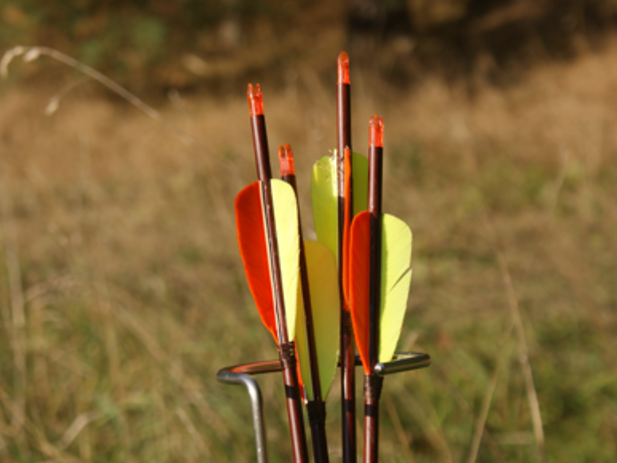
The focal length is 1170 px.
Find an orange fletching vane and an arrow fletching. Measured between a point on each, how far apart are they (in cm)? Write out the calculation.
Orange fletching vane: at (357, 280), depth ~ 73.9 cm
Arrow fletching: at (262, 253), depth ~ 76.2 cm
Offset in the image plane ~ 6.0 cm
Depth offset = 76.2 - 73.9 = 2.3 cm
Distance = sqrt(offset in the image plane**2 + depth offset**2) = sqrt(6.0**2 + 2.3**2) = 6.4 cm
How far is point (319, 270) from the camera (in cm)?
75.5
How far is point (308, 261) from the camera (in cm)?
75.2
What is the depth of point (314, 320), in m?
0.759
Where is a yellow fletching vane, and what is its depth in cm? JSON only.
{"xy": [321, 316], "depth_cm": 75.8}
